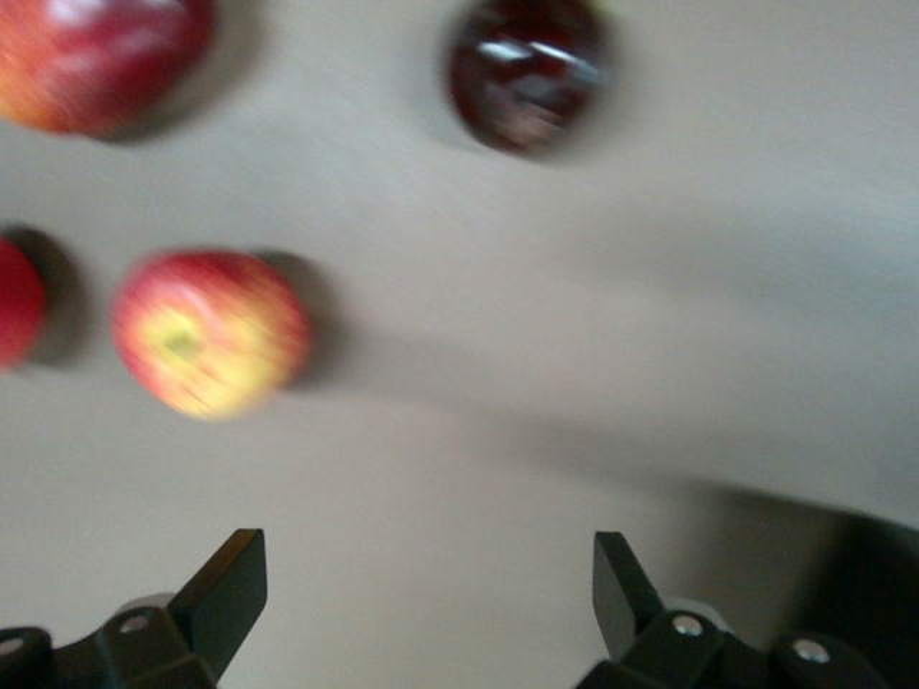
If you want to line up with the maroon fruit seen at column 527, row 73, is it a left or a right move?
Right.
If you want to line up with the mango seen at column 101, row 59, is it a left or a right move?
Left.
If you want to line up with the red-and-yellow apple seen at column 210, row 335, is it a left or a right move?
Left.
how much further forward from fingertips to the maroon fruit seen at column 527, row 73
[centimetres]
4.6 centimetres.
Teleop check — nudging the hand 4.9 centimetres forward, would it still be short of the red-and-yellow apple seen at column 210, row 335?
Yes.
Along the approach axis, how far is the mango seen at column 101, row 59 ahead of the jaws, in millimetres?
73 millimetres.
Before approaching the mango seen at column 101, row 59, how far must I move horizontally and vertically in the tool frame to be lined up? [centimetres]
13.6 centimetres to the left / 17.4 centimetres up.
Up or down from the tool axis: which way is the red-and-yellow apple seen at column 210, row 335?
Up.
